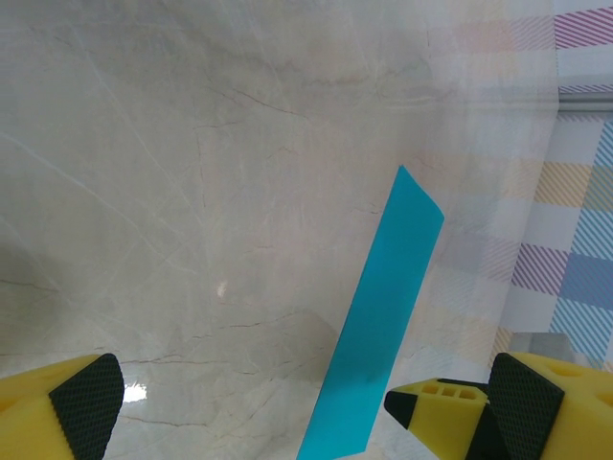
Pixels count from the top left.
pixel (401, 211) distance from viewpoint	10.1 in
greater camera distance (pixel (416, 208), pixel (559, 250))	Pixel (559, 250)
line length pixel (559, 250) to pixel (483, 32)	21.8 in
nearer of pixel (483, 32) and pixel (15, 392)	Pixel (15, 392)
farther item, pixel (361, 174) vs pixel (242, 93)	Pixel (361, 174)
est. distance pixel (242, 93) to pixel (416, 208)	7.1 in
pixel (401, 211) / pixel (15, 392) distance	8.9 in
